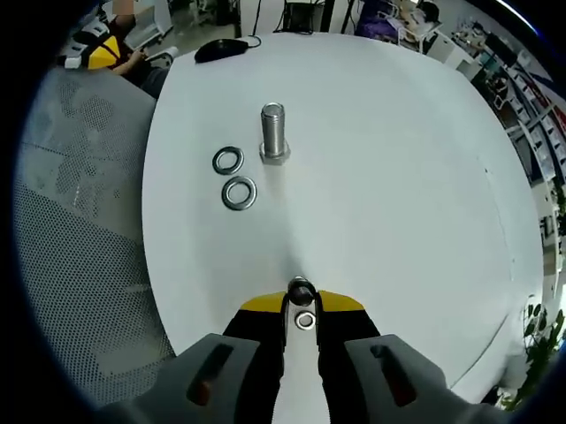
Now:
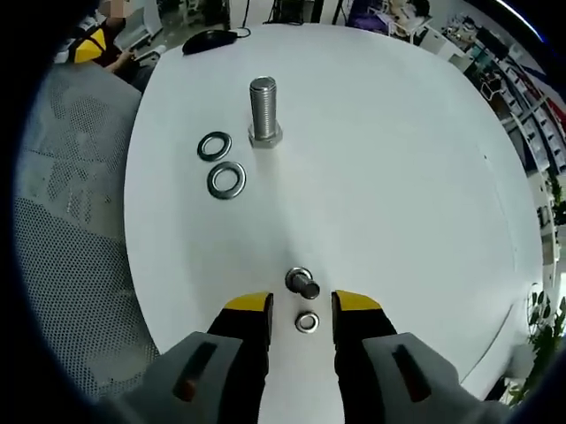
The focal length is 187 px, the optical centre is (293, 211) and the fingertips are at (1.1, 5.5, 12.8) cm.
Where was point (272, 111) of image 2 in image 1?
[281, 134]
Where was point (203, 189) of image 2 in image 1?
[218, 200]
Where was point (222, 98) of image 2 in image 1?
[234, 112]
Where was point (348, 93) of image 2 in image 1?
[354, 107]
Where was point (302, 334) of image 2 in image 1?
[300, 331]
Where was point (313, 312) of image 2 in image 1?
[310, 312]
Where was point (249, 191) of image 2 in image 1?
[260, 204]
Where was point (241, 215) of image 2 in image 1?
[251, 226]
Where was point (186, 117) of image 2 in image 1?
[199, 128]
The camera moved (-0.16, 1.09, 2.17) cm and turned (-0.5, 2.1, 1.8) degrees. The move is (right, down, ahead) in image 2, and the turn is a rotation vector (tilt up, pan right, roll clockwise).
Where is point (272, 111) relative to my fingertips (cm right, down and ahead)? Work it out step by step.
In image 1: (281, 134)
Lens distortion: too large to triangulate
Depth ≈ 14.1 cm
Right of the camera ≈ -1.8 cm
Down from the camera ≈ -8.4 cm
Offset = (right, down, depth) − fingertips = (-1.8, -8.4, 14.1) − (1.1, 5.5, 12.8) = (-2.9, -13.9, 1.3) cm
If I closed now, would that point be between the fingertips? no
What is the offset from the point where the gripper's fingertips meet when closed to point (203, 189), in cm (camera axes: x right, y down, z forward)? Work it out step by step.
In image 1: (218, 200)
Lens distortion: too large to triangulate
Depth ≈ 15.9 cm
Right of the camera ≈ -8.4 cm
Down from the camera ≈ -2.0 cm
Offset = (right, down, depth) − fingertips = (-8.4, -2.0, 15.9) − (1.1, 5.5, 12.8) = (-9.5, -7.5, 3.1) cm
If I closed now, would that point be between the fingertips? no
